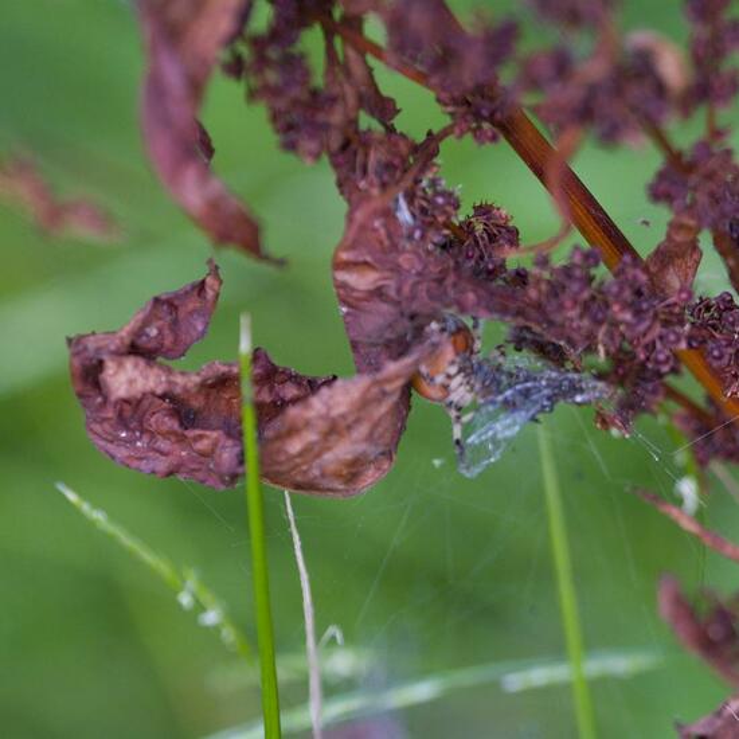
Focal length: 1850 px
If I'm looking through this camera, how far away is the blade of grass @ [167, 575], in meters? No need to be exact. Approximately 0.23 meters.
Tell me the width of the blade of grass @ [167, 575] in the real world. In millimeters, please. About 2 millimeters across.
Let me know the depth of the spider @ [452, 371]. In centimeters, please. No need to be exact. It's 21 centimeters away.
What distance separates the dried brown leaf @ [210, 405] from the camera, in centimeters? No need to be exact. It's 21 centimeters away.
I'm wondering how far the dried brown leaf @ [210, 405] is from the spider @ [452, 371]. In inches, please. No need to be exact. Estimated: 1 inch.
